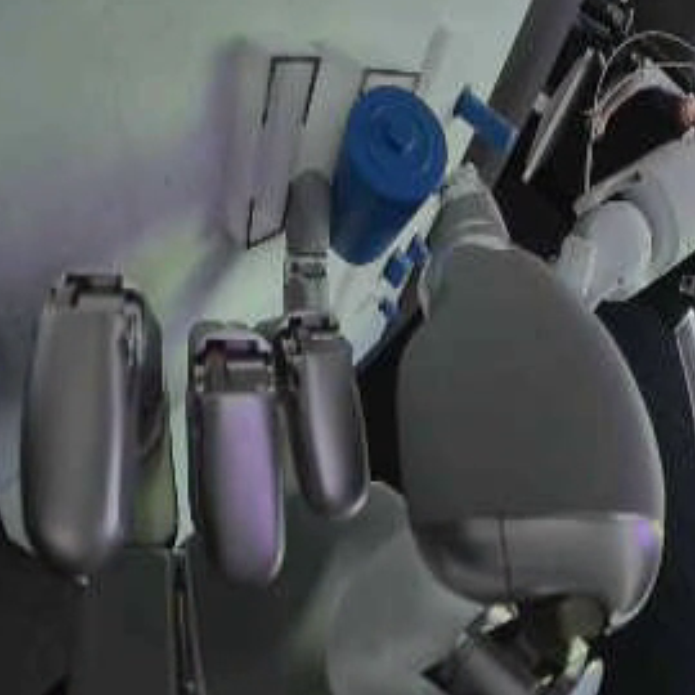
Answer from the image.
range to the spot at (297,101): 9 centimeters
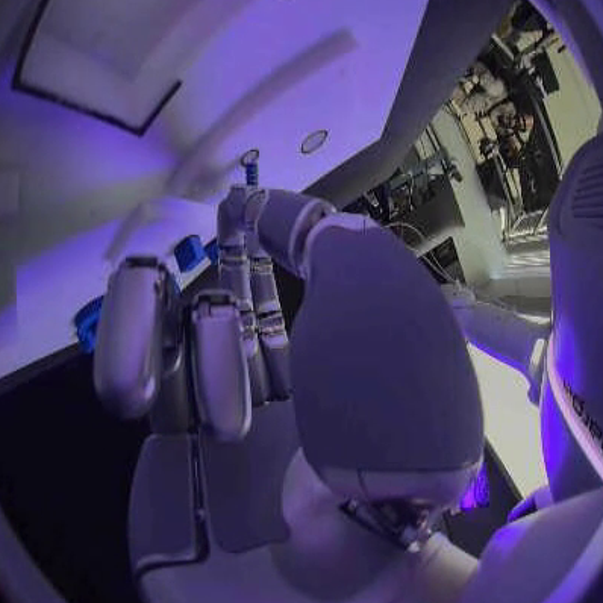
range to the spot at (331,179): 26 centimeters
